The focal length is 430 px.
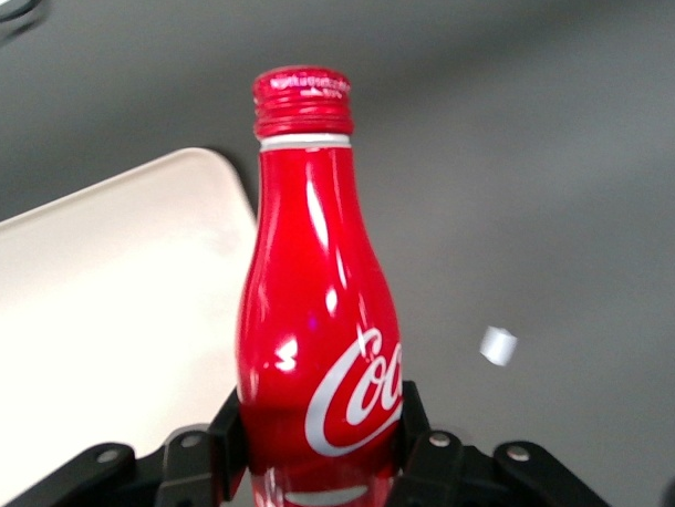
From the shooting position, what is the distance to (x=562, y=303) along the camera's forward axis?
378 millimetres

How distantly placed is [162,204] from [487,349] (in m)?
0.317

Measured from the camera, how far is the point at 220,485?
0.359ft

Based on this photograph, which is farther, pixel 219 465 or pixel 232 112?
pixel 232 112

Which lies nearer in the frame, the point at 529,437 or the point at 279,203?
the point at 279,203

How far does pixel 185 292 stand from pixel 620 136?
399 mm

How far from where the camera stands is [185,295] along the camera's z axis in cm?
38.3

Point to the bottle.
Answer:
(318, 321)

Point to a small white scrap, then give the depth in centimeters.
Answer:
[498, 345], 38.7 centimeters

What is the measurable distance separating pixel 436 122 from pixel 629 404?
1.050 feet

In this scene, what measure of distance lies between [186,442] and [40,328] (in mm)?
364

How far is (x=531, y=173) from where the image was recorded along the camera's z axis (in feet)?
1.182

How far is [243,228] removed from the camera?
0.372 meters

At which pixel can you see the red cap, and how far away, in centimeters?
[301, 100], 10.9 centimeters

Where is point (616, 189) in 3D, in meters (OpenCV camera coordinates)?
(0.241, -0.055, 0.360)

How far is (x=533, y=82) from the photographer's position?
348mm

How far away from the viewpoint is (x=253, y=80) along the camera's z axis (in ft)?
1.164

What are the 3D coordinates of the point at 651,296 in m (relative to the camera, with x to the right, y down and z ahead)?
(0.283, 0.038, 0.374)

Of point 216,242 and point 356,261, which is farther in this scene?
point 216,242

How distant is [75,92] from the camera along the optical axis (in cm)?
35.9
